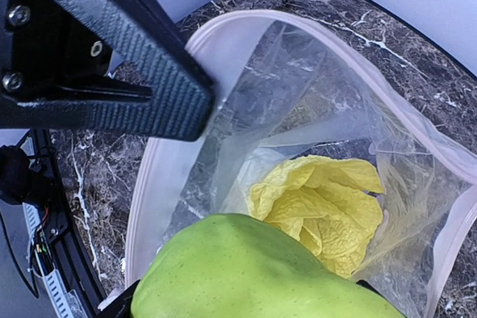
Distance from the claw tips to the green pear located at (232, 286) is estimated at 3.7 centimeters.
